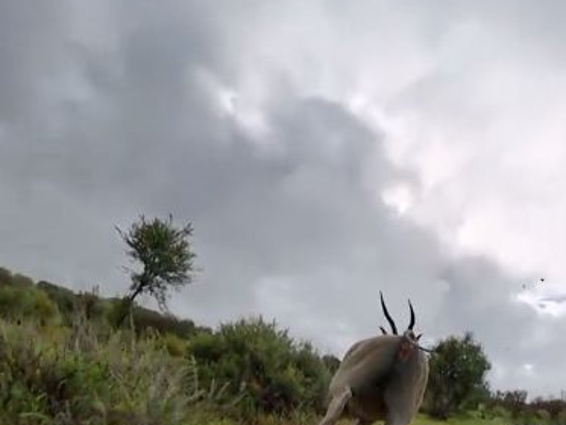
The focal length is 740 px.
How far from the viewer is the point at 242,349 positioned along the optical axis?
14.3m

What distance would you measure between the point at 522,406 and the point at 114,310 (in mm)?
19317

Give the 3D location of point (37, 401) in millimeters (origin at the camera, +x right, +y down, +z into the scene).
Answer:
(-2293, 1783, 7095)

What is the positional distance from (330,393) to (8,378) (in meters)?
3.79

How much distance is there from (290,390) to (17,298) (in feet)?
37.3

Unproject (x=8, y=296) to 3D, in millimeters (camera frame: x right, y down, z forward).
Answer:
(-7697, 2411, 21566)

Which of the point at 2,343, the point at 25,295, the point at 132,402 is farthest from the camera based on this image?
the point at 25,295

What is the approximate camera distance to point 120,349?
9.72m

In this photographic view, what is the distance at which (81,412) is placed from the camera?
23.1ft

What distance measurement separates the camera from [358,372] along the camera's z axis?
28.4 feet

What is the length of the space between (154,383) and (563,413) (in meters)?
20.4

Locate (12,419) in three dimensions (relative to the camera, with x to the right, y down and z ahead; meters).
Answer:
(-2.40, 1.86, 6.76)

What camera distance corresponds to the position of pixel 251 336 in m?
14.3

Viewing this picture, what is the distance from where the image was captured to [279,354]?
14213 millimetres

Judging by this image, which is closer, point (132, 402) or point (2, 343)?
point (132, 402)

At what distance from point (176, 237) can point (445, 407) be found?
1270cm

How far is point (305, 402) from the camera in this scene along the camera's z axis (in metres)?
14.0

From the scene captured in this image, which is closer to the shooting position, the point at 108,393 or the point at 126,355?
the point at 108,393

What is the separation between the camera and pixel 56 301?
30728mm

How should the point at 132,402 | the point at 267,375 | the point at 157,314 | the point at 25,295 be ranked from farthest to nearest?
1. the point at 157,314
2. the point at 25,295
3. the point at 267,375
4. the point at 132,402

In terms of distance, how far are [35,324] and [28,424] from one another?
5.02m

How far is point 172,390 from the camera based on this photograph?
24.3ft
